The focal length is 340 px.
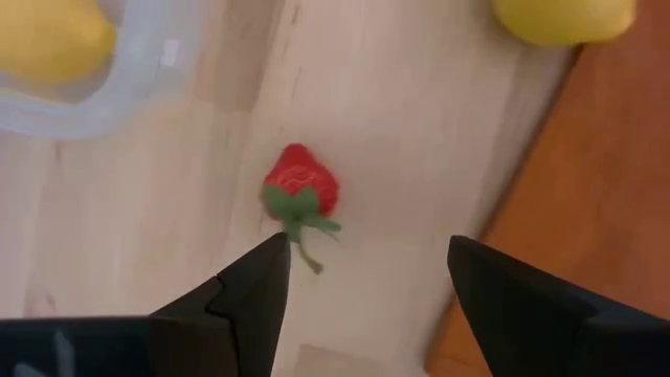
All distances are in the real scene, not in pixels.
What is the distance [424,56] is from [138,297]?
182 mm

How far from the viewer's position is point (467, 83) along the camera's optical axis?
0.16 meters

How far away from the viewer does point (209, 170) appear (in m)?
0.16

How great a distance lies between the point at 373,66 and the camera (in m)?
0.16

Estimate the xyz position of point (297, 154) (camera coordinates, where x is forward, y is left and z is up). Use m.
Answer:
(0.148, 0.015, 0.016)

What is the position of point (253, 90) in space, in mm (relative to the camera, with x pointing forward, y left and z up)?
(159, 37, 47)

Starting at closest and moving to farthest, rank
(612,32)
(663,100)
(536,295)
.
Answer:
(536,295), (612,32), (663,100)

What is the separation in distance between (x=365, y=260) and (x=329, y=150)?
56 millimetres

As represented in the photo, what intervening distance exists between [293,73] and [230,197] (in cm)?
6.6

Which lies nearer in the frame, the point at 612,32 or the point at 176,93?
the point at 612,32

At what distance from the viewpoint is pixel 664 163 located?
0.502 feet

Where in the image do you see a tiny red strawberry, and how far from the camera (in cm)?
[300,189], 13.3 cm

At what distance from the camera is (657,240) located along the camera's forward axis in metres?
0.16

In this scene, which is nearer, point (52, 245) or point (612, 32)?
point (612, 32)

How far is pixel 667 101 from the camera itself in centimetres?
15.1

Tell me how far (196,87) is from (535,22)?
14.4 cm

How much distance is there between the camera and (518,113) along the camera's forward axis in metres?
0.16

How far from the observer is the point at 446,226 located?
16.4 centimetres
